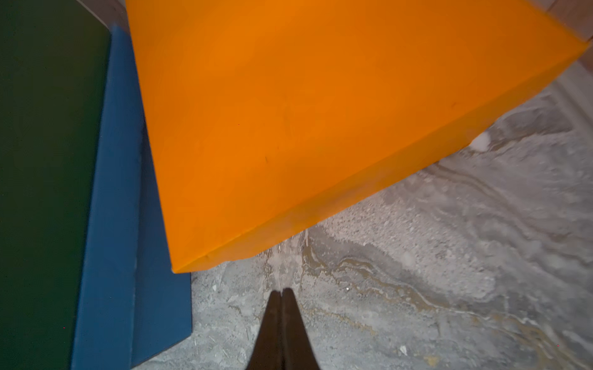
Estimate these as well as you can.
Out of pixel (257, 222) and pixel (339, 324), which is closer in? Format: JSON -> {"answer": "pixel (257, 222)"}
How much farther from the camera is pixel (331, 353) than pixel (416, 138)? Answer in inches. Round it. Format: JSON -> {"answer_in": 3}
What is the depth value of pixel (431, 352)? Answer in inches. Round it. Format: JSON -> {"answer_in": 8}
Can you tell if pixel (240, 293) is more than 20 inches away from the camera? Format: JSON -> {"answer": false}
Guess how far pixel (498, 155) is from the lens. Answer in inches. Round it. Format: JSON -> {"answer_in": 8}
